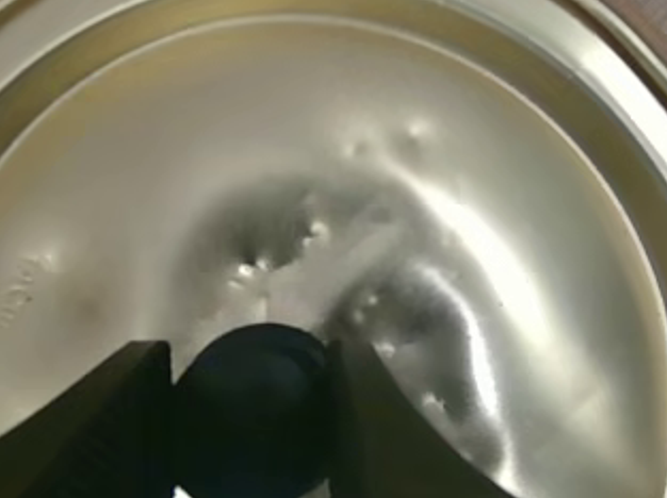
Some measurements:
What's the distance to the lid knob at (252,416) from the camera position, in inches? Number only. 4.7
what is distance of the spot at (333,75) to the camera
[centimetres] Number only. 14.4
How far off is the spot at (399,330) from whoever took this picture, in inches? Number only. 5.4
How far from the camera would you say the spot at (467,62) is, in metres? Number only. 0.143
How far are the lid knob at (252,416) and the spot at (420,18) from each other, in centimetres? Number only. 7.3
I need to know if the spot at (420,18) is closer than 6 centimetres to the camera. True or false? false
